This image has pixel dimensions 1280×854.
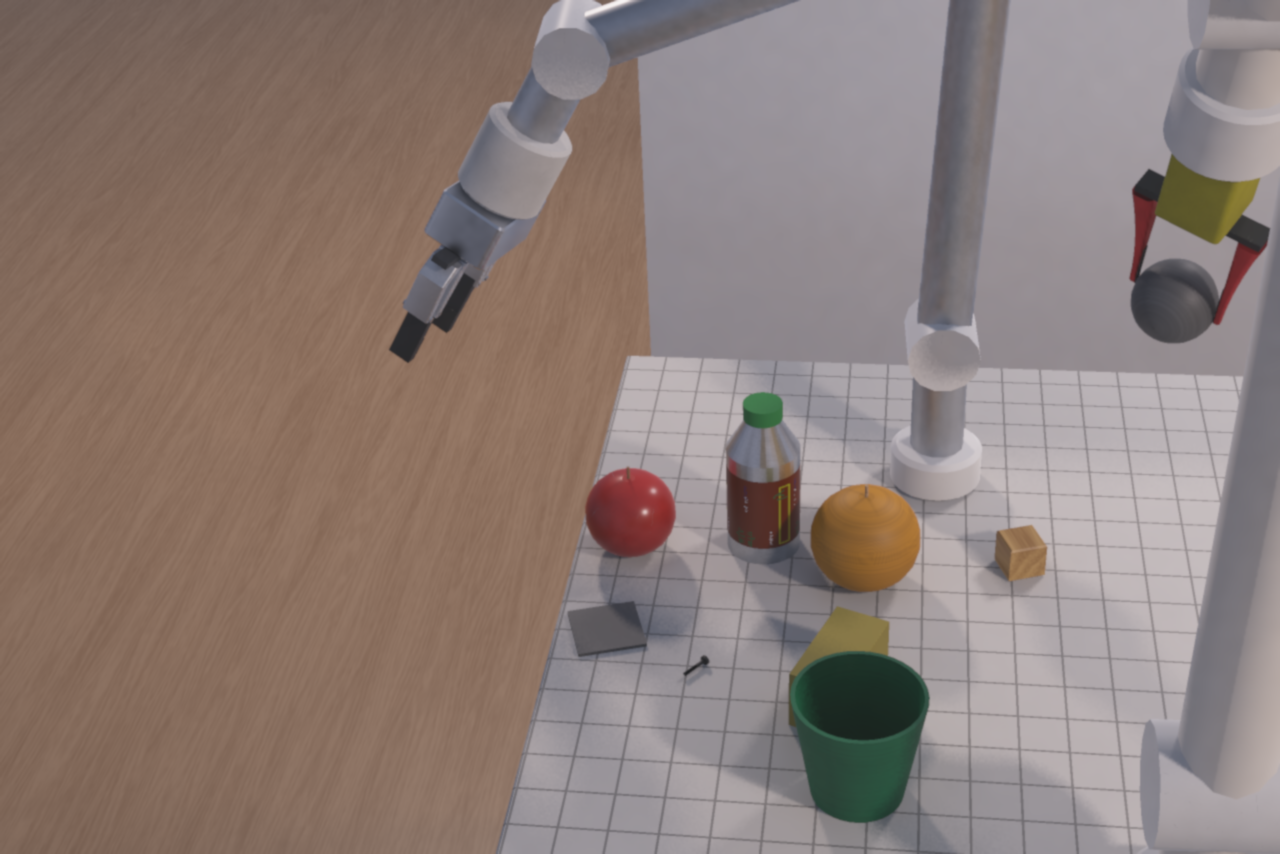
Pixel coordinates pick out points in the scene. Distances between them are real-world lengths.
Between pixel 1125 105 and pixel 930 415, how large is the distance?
0.452 m

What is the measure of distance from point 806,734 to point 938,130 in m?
0.458

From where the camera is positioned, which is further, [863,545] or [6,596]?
[6,596]

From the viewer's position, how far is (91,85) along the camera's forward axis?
445.6 cm

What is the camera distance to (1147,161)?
1791 millimetres

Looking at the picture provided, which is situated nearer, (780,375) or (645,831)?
(645,831)

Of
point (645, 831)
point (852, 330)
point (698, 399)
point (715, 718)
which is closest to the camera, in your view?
point (645, 831)

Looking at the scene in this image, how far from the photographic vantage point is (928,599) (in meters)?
1.422

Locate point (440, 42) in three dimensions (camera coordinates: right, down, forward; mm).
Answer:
(-482, -929, 4589)

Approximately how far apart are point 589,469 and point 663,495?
1.599 m

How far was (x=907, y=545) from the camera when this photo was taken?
139.6 centimetres

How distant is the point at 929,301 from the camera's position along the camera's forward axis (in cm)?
144.4

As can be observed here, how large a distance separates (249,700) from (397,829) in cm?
34.4

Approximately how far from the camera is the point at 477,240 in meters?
1.412

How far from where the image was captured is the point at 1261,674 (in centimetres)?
98.4

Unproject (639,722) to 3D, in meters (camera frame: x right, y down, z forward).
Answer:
(0.000, 0.206, 1.323)

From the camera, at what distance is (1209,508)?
1.502 meters
